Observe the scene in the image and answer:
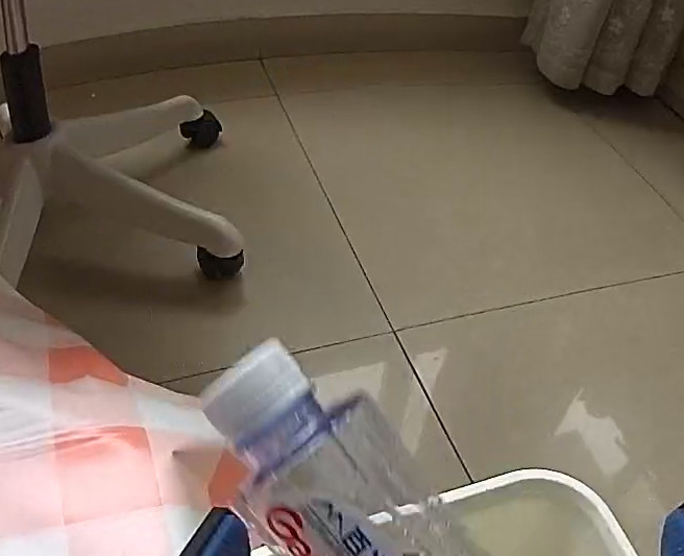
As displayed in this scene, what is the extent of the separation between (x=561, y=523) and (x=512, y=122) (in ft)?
3.14

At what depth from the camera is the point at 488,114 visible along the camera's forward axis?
3.866 ft

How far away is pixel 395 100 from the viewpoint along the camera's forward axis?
3.862 ft

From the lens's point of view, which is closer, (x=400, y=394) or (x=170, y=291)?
(x=400, y=394)

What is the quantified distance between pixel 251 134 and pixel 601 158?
630 millimetres

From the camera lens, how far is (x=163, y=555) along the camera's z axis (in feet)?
0.95

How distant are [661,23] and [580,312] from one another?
2.420ft

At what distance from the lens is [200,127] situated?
0.99 meters

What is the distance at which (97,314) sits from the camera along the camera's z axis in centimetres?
74.1

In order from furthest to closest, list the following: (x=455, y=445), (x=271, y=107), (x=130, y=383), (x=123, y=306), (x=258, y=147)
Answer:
(x=271, y=107)
(x=258, y=147)
(x=123, y=306)
(x=455, y=445)
(x=130, y=383)

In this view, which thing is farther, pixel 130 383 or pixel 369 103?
pixel 369 103

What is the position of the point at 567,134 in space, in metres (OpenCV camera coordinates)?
(0.422, -0.284, 1.160)

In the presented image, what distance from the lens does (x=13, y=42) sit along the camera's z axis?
0.64 metres

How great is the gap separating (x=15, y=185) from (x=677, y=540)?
2.524 ft

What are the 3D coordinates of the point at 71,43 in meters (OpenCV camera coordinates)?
(-0.538, -0.460, 1.119)

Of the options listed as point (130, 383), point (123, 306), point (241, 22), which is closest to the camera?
point (130, 383)

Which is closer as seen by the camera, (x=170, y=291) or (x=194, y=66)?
(x=170, y=291)

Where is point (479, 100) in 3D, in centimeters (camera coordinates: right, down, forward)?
(25.8, -35.1, 120.9)

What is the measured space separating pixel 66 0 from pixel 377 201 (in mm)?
732

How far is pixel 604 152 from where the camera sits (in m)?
1.13

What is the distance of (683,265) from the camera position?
2.999 feet

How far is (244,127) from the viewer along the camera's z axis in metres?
1.06

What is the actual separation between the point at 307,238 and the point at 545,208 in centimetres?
38.5
